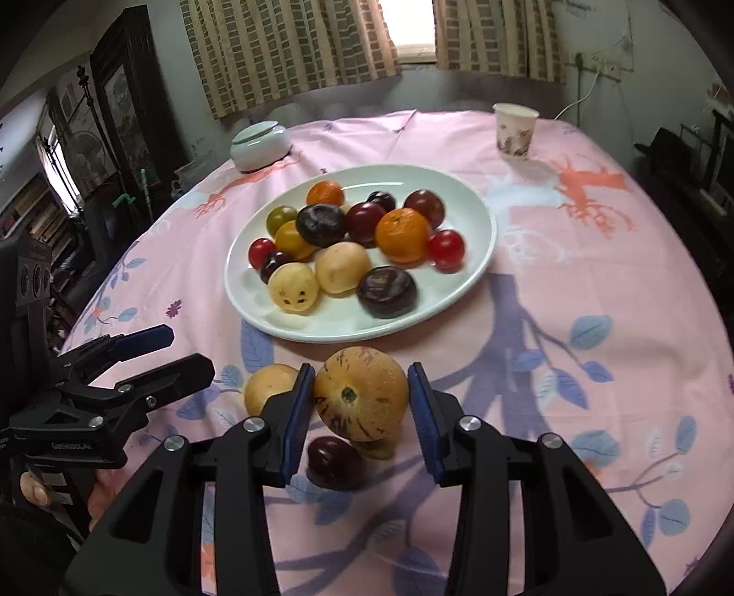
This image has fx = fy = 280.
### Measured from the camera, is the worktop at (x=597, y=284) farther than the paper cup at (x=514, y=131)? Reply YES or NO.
NO.

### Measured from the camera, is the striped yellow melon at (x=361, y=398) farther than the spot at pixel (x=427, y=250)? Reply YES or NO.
NO.

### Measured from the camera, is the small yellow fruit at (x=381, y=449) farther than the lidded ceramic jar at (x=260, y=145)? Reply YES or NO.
NO.

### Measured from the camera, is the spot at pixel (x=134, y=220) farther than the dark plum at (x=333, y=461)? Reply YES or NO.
YES.

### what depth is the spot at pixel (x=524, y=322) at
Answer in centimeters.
18.0

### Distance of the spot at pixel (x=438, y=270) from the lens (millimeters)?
226

